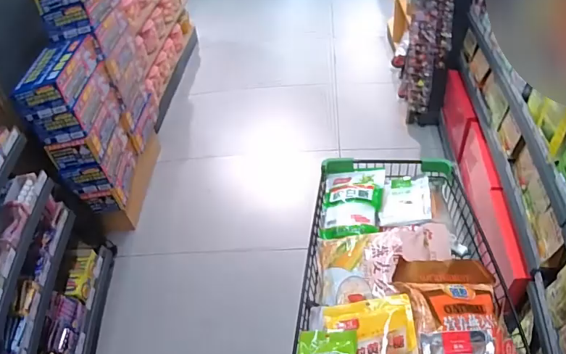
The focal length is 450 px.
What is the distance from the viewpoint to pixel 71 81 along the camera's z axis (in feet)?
5.041

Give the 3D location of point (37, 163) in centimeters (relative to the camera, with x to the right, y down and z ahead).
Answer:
(-99.9, -9.7, 162.2)

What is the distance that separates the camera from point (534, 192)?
1.292 metres

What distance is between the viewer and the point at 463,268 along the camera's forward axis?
2.824 ft

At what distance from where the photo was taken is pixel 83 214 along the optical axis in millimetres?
1842

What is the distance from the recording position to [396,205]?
42.01 inches

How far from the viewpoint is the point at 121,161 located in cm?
192.4

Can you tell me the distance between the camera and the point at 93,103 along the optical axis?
1676mm

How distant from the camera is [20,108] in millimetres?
1463

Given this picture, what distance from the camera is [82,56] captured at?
5.293ft
